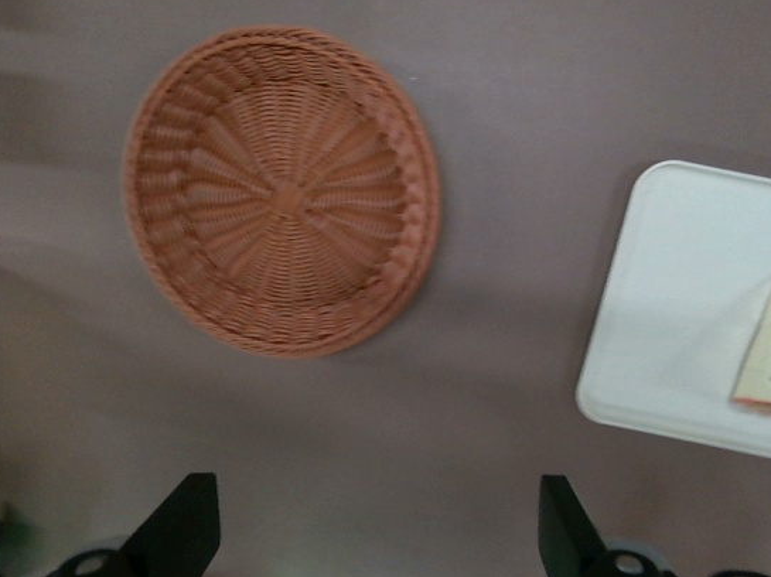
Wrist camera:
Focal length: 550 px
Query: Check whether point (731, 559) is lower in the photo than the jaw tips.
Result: yes
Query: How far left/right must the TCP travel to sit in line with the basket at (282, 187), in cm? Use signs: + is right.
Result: -12.1
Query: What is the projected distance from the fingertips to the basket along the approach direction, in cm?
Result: 38.2
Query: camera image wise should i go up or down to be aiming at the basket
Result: up
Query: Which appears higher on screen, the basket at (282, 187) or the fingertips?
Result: the basket at (282, 187)
